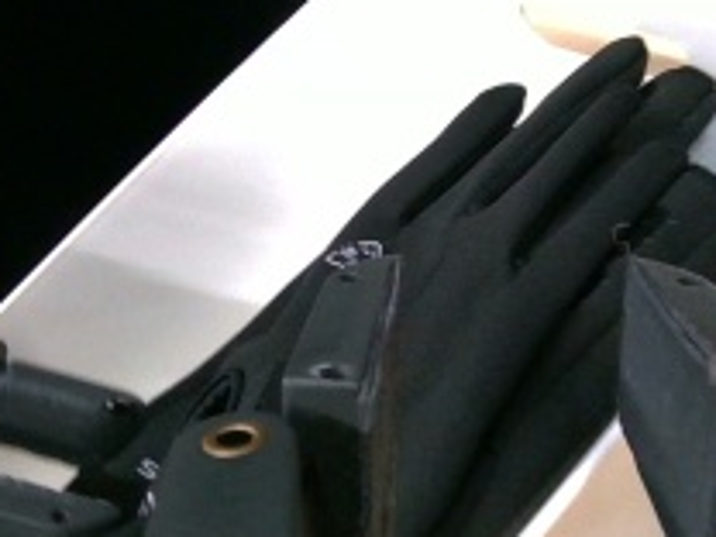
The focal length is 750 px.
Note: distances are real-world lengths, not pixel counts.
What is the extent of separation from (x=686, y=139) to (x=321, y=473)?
0.494 feet

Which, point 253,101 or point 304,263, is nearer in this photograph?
point 253,101

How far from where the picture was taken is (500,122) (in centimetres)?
22.2

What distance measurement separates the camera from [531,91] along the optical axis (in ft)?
0.898

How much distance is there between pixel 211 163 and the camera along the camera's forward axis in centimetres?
27.9

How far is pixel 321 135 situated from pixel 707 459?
23.5 cm

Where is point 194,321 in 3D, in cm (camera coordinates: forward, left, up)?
(29.4, 6.1, -2.0)

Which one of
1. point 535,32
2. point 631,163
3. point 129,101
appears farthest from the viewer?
point 129,101

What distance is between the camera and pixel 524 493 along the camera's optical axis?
0.142m

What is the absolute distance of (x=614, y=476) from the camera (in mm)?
135

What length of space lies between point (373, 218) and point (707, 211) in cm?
9.0

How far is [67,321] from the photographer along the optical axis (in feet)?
0.903

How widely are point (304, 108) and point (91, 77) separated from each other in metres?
0.618

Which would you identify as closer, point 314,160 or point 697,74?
point 697,74

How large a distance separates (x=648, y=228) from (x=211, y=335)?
0.185 m

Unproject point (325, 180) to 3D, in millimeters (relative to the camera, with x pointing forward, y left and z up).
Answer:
(298, 12, 35)

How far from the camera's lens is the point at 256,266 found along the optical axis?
0.298 metres

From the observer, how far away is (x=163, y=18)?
2.726ft

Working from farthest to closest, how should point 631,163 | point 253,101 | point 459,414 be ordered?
point 253,101 → point 631,163 → point 459,414

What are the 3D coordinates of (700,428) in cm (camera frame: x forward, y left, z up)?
(7.2, -3.5, -1.6)

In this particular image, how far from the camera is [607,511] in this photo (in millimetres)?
141

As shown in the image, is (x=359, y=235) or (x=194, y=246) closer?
(x=359, y=235)
